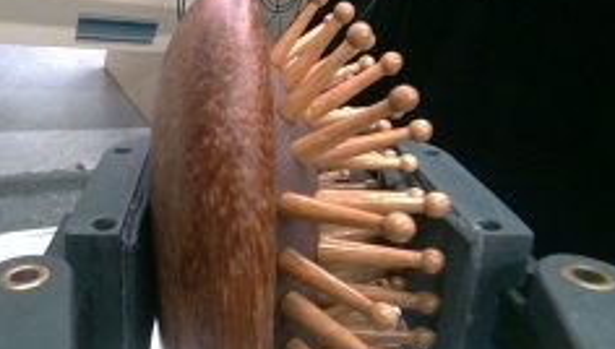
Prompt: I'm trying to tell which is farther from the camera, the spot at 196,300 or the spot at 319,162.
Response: spot at 319,162

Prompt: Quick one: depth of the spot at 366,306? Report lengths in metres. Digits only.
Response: 0.09

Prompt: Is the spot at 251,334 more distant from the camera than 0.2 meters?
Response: no

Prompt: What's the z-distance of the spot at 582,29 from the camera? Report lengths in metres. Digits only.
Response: 1.20

